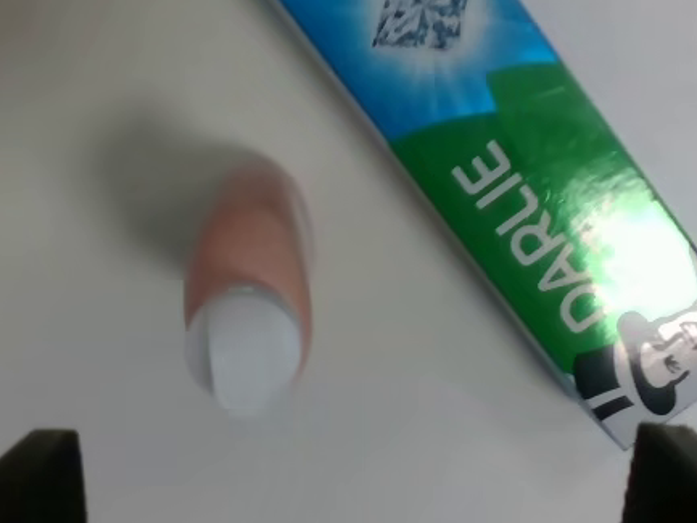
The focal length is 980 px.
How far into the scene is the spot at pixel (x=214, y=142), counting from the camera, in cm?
I'd say 33 centimetres.
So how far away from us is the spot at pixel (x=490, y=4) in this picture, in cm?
28 centimetres from the camera.
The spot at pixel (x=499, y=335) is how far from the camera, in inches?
I'd estimate 14 inches.
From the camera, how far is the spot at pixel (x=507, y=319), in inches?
Maybe 14 inches.
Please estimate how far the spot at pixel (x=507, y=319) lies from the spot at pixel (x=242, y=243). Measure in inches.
Just about 5 inches.
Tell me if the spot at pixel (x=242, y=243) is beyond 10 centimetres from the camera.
Yep
